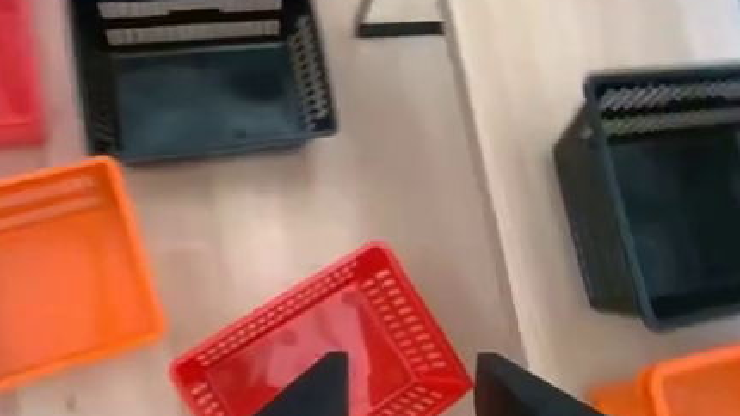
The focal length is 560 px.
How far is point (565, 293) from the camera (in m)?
0.274
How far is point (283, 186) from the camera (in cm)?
40.4
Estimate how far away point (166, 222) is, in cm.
38.0
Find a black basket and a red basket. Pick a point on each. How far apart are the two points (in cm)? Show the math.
Black basket: at (202, 61), depth: about 40.5 cm
Red basket: at (353, 310), depth: about 39.9 cm
Difference in the image plane: about 21.2 cm
Depth difference = 40.5 - 39.9 = 0.6 cm
Total distance = sqrt(difference in the image plane^2 + depth difference^2) = sqrt(21.2^2 + 0.6^2) = 21.2 cm
